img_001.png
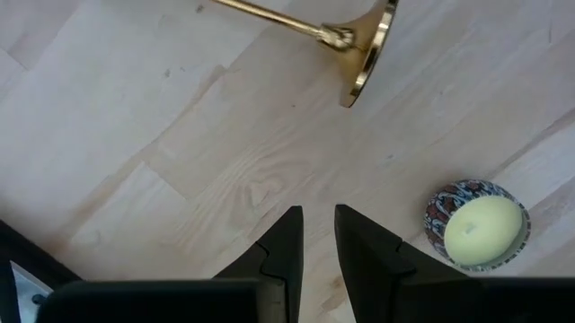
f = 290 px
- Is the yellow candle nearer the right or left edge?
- right
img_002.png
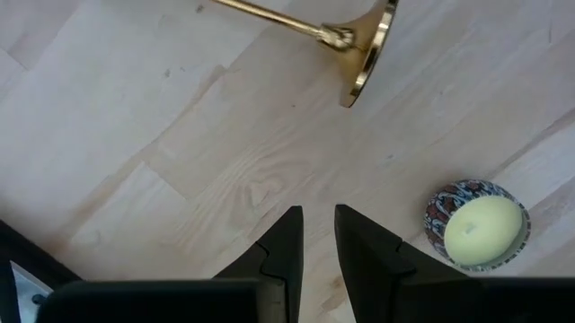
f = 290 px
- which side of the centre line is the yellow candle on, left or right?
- right
